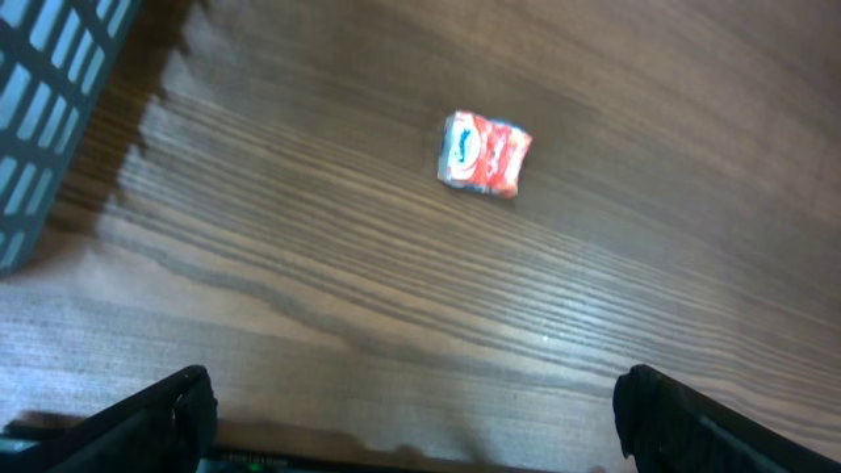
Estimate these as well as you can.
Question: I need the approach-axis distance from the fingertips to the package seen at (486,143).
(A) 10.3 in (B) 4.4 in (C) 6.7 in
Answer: (A) 10.3 in

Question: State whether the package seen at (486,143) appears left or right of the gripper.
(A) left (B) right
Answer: (B) right

